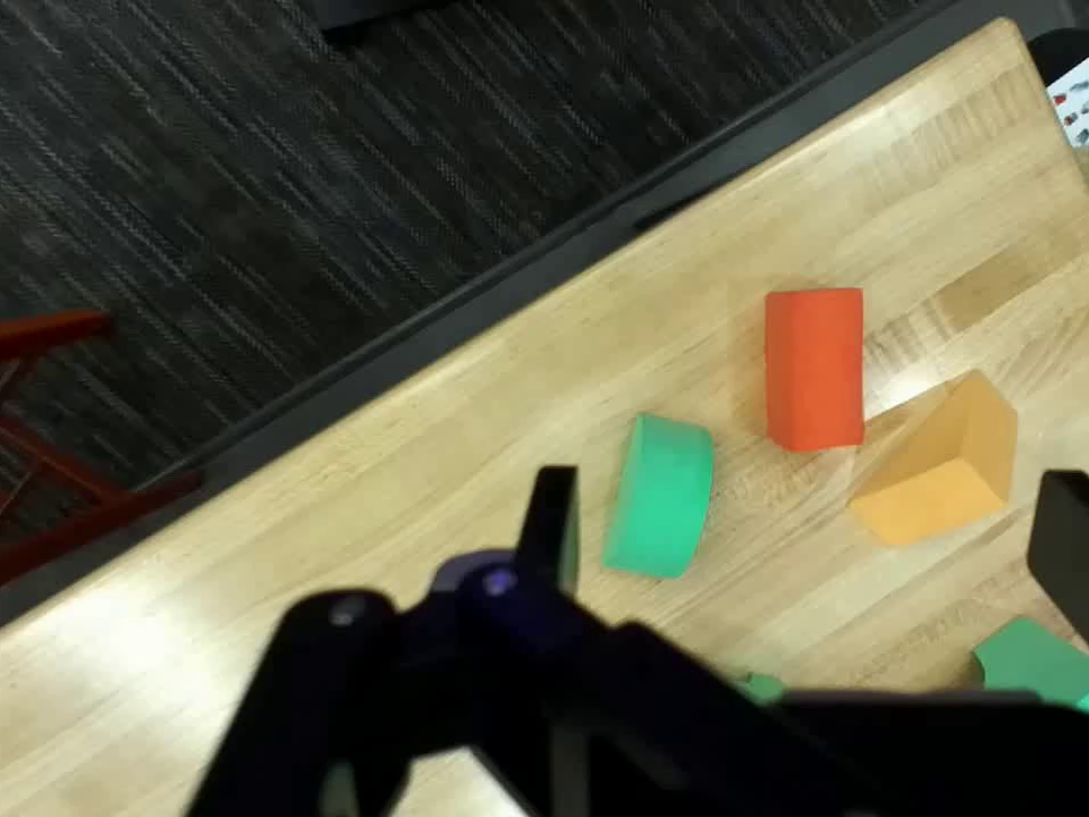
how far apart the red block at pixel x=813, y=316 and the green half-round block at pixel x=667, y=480 10.2 cm
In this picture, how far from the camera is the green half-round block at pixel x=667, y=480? 38.3 cm
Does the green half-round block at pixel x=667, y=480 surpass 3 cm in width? yes
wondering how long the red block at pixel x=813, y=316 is 7.5 cm
